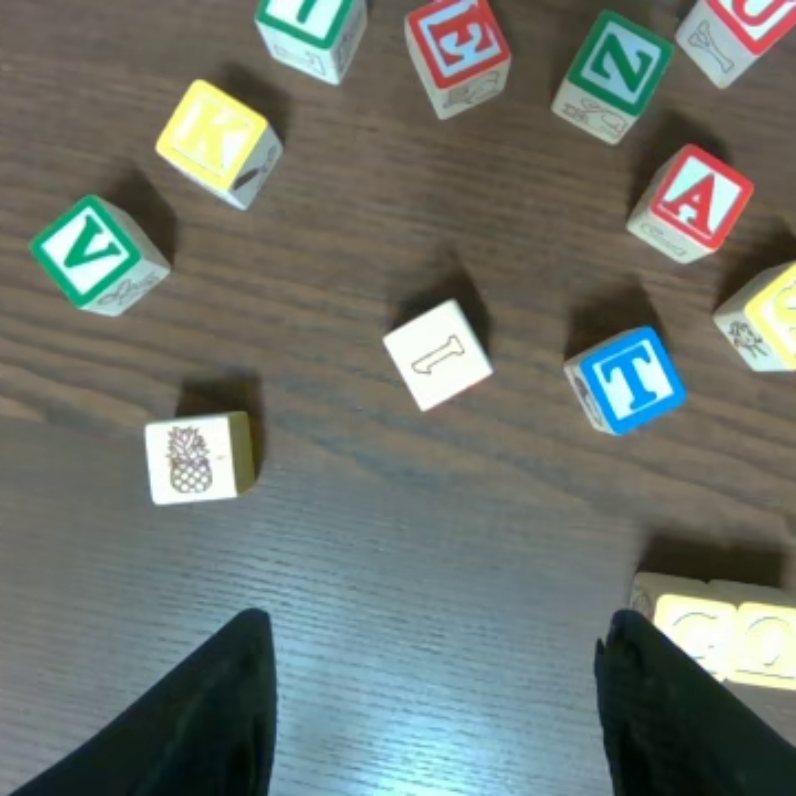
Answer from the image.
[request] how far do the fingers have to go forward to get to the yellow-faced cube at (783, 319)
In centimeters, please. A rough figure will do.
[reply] ~17 centimeters.
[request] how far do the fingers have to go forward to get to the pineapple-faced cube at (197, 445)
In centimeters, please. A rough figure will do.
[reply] ~15 centimeters.
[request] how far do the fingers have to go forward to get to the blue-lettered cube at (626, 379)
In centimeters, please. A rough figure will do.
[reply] ~16 centimeters.
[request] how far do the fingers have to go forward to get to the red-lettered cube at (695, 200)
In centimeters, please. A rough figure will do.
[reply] ~19 centimeters.
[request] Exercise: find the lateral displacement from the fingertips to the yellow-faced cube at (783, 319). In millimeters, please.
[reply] 127 millimeters right.
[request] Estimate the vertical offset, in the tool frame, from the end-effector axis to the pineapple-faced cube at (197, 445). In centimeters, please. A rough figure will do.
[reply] 6 centimeters down.
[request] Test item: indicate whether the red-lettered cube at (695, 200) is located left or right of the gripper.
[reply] Right.
